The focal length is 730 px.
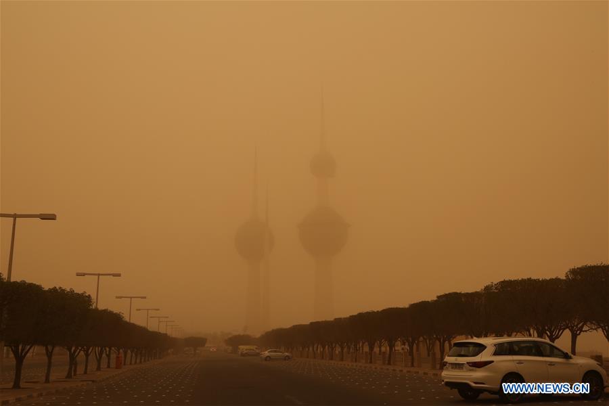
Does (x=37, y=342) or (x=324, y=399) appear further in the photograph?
(x=37, y=342)

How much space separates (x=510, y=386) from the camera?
21.8 m

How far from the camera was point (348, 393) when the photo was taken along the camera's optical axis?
95.6ft

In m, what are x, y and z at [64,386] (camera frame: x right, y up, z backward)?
(-12.87, -9.86, -39.12)

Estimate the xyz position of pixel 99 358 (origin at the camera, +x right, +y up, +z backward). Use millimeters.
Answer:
(-18672, -14228, -66500)

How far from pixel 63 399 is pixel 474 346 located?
16.8m

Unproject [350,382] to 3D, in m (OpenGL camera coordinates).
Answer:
(2.39, -9.39, -38.09)

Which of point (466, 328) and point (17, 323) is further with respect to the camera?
point (466, 328)

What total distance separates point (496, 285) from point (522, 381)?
31479 millimetres

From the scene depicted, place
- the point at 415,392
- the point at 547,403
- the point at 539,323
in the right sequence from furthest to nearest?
the point at 539,323, the point at 415,392, the point at 547,403

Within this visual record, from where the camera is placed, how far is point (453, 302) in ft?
187

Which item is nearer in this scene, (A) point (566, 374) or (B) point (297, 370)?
(A) point (566, 374)

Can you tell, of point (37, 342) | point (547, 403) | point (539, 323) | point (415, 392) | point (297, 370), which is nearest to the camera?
point (547, 403)

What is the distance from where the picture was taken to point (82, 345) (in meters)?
52.1

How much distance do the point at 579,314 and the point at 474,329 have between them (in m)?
10.4

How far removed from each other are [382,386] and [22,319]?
57.1 ft

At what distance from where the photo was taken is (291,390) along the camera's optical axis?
31.0 metres

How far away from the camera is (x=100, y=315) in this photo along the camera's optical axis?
5894cm

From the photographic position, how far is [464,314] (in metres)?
54.6

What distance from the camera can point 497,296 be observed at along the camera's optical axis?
51.3 m

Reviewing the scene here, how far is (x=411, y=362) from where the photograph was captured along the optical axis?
64.9 m

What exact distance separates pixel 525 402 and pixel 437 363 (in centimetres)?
4527

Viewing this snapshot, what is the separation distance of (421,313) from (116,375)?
26384 mm
